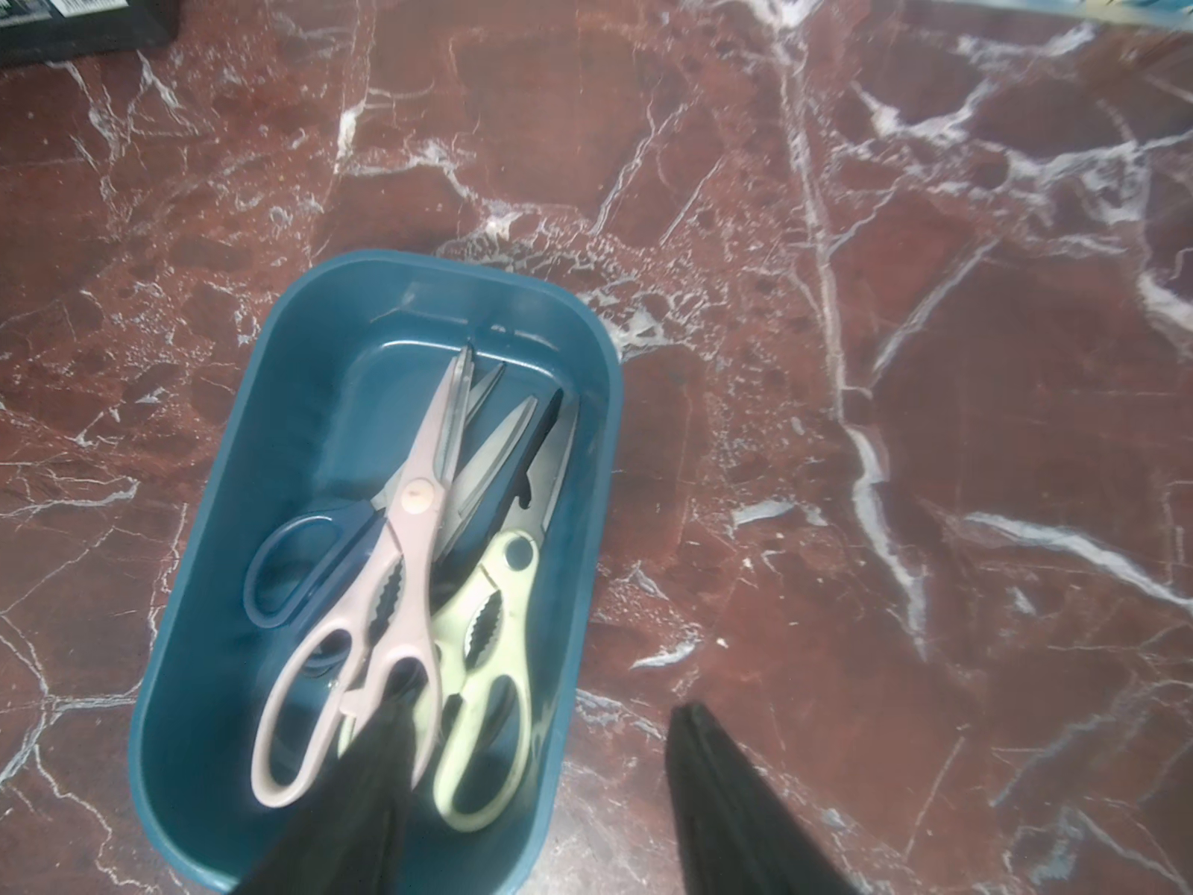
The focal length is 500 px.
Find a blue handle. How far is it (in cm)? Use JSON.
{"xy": [348, 554], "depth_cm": 24.1}
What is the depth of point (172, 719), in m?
0.206
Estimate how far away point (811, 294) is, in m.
0.294
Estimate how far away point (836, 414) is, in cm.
27.9
